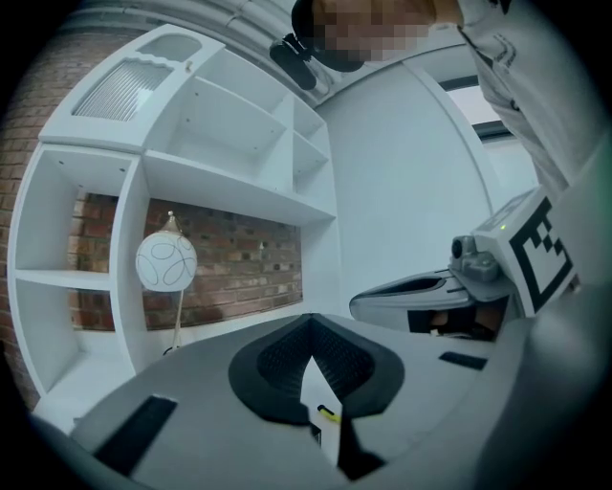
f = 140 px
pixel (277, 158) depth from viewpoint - 0.511 m
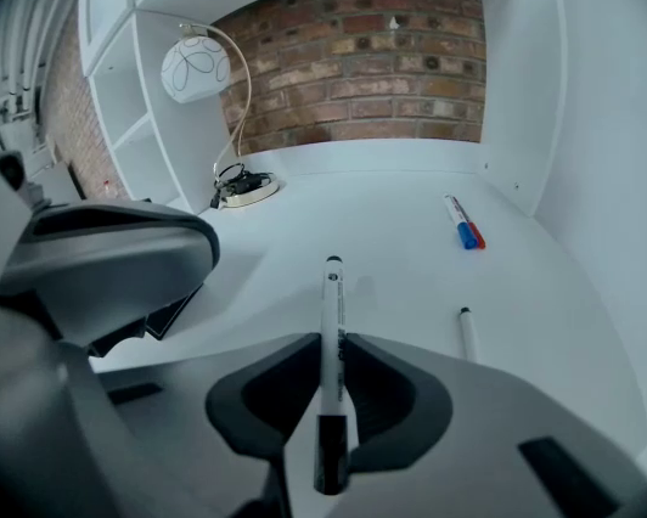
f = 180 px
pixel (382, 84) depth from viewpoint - 0.336 m
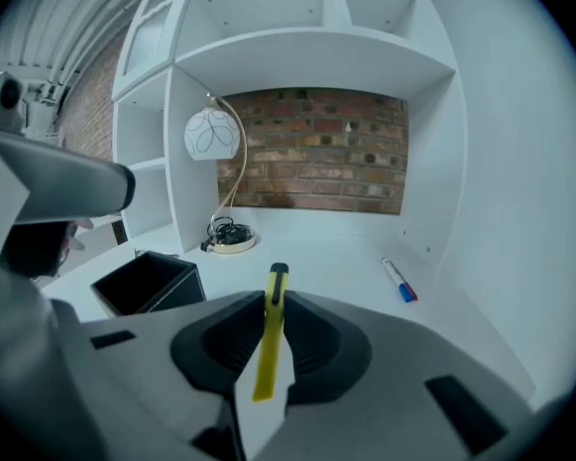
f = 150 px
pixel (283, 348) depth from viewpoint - 0.170 m
